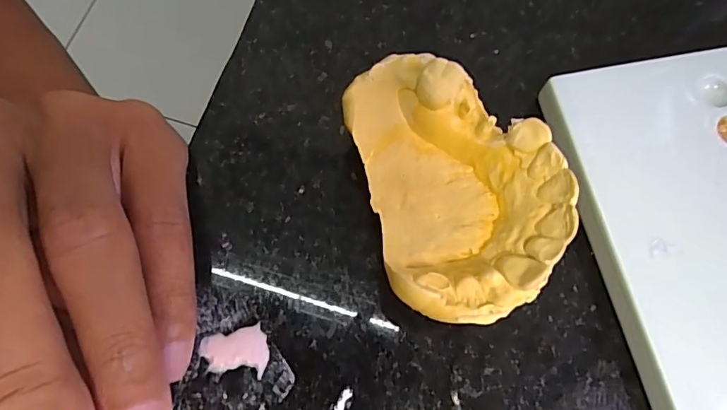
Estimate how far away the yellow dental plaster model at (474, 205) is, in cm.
13.6
